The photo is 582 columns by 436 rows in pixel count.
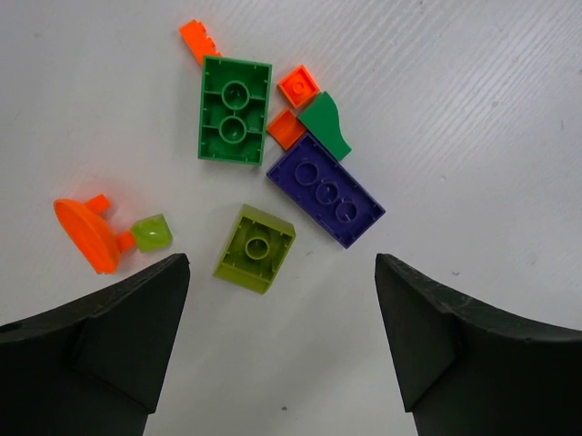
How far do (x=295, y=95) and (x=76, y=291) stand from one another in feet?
0.576

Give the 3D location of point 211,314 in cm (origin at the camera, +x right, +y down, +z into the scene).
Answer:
(-5.3, 5.9, 23.0)

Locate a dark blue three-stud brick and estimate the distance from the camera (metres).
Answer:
(326, 192), 0.201 metres

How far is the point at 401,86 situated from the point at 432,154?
0.044 m

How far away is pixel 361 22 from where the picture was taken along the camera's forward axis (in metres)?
0.182

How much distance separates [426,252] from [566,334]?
0.169 meters

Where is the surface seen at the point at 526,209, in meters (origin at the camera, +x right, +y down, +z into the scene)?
(0.148, -0.009, 0.224)

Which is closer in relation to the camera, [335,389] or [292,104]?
[292,104]

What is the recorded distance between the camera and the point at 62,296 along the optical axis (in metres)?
0.218

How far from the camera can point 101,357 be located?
0.085 meters

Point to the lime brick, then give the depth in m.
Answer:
[255, 246], 0.200 m

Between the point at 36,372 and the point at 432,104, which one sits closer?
the point at 36,372

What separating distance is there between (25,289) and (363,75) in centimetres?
23.5

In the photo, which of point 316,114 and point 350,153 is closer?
point 316,114

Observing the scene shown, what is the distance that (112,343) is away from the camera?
0.295 feet

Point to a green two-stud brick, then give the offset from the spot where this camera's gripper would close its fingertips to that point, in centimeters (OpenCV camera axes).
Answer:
[235, 110], offset (-2.3, -7.1, 2.4)

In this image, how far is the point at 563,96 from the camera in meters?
0.203

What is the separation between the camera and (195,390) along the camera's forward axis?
24.9cm

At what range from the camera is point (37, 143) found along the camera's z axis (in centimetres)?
18.8

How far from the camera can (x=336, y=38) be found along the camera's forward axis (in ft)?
0.604
